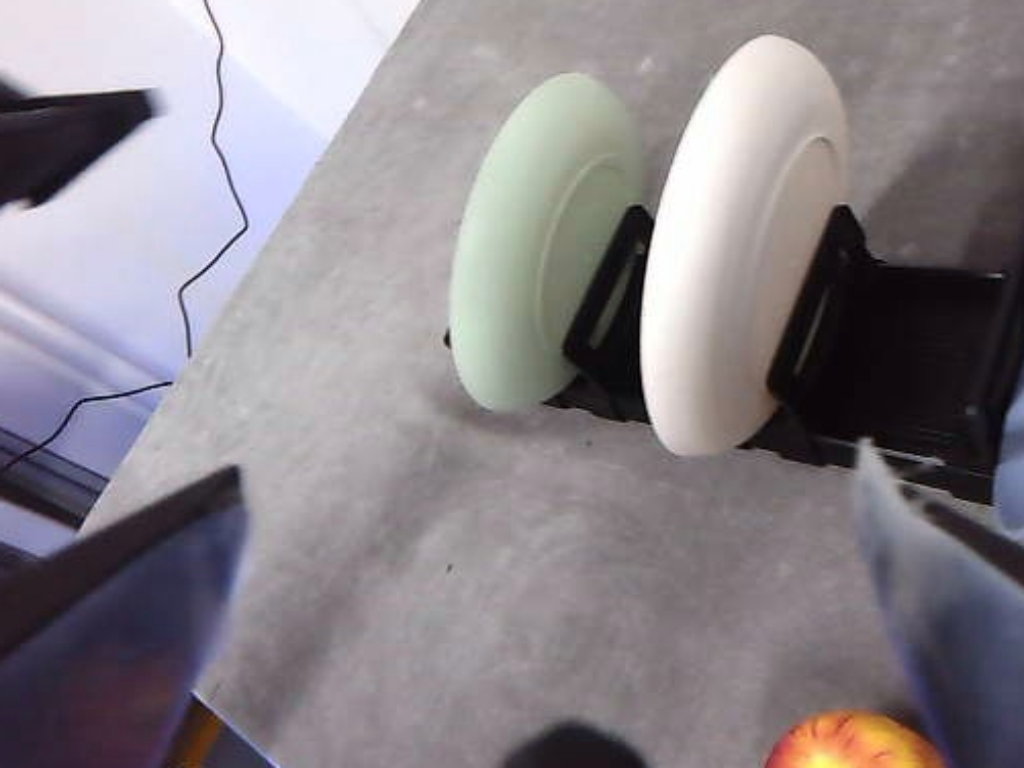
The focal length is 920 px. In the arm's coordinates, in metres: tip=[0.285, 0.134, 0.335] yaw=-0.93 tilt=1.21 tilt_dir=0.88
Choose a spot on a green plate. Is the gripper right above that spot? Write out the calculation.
Green plate: pixel (544, 237)
Where the gripper would land: below the image
Offset right in the image ≈ -0.112 m
Offset up in the image ≈ 0.282 m
Image right, in the arm's axes = (cos(yaw), sin(yaw)) = (cos(-0.93), sin(-0.93)) = (0.598, -0.802)
Image up, in the arm's axes = (-sin(yaw), cos(yaw)) = (0.802, 0.598)
Move = offset right × image right + offset up × image up = -0.112 × (0.598, -0.802) + 0.282 × (0.802, 0.598) = (0.159, 0.258) m
Goal = tip + move = (0.285, 0.134) + (0.159, 0.258) = (0.444, 0.392) m
Length of the move = √(0.159² + 0.258²) = 0.303 m
Lined up (within 0.02 m)? 0.303 ≥ 0.02, so no
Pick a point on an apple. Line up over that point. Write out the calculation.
Apple: pixel (853, 762)
Where the gripper would land: below the image
Offset right in the image ≈ -0.037 m
Offset up in the image ≈ 0.046 m
Image right, in the arm's axes = (cos(yaw), sin(yaw)) = (cos(-0.93), sin(-0.93)) = (0.598, -0.802)
Image up, in the arm's axes = (-sin(yaw), cos(yaw)) = (0.802, 0.598)
Move = offset right × image right + offset up × image up = -0.037 × (0.598, -0.802) + 0.046 × (0.802, 0.598) = (0.015, 0.057) m
Goal = tip + move = (0.285, 0.134) + (0.015, 0.057) = (0.300, 0.191) m
Length of the move = √(0.015² + 0.057²) = 0.059 m
Lined up to begin with (within 0.02 m)? 0.059 ≥ 0.02, so no
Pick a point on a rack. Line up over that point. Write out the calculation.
Rack: pixel (910, 358)
Where the gripper would land: below the image
Offset right in the image ≈ 0.027 m
Offset up in the image ≈ 0.243 m
Image right, in the arm's axes = (cos(yaw), sin(yaw)) = (cos(-0.93), sin(-0.93)) = (0.598, -0.802)
Image up, in the arm's axes = (-sin(yaw), cos(yaw)) = (0.802, 0.598)
Move = offset right × image right + offset up × image up = 0.027 × (0.598, -0.802) + 0.243 × (0.802, 0.598) = (0.211, 0.124) m
Goal = tip + move = (0.285, 0.134) + (0.211, 0.124) = (0.496, 0.258) m
Length of the move = √(0.211² + 0.124²) = 0.245 m
Lined up to begin with (within 0.02 m)? 0.245 ≥ 0.02, so no
